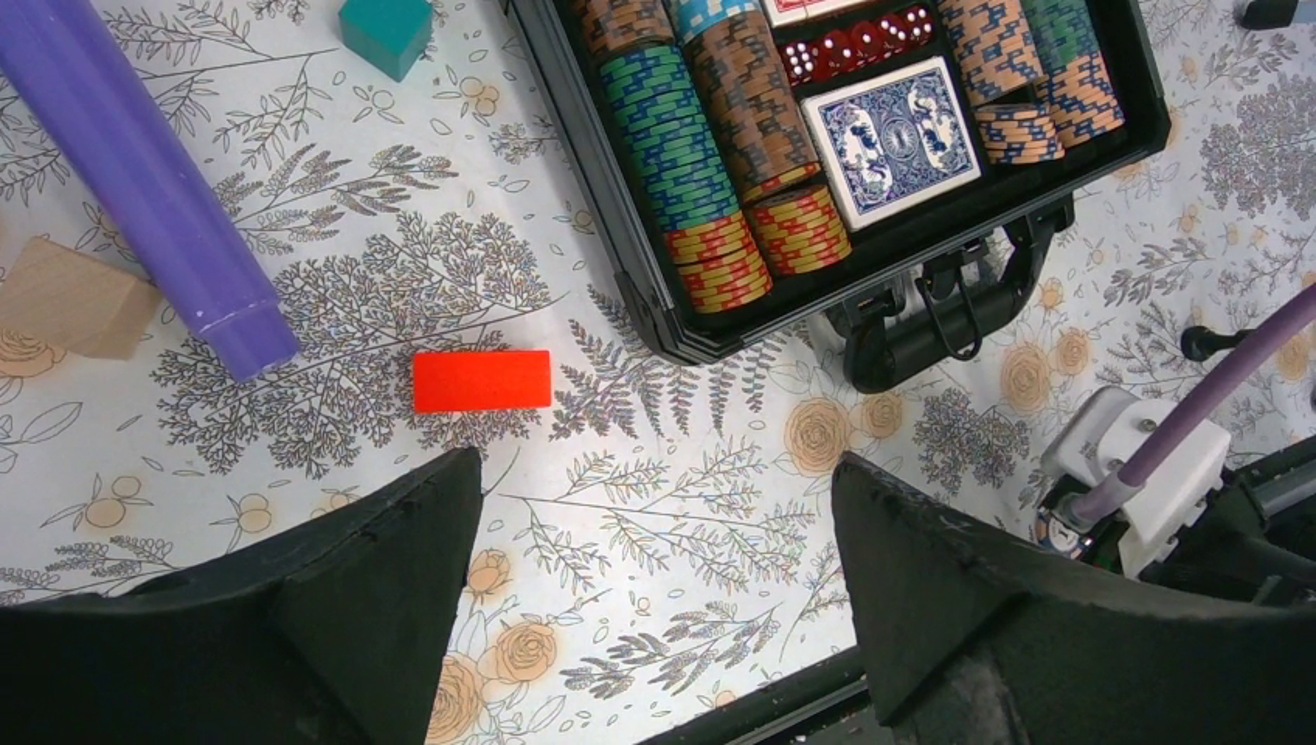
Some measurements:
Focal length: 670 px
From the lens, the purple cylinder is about 8.3 inches away.
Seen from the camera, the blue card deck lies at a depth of 12.8 inches.
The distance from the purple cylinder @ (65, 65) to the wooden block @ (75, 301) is 3.0 inches.
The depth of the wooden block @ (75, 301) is 8.4 inches.
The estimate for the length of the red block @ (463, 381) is 2.1 inches.
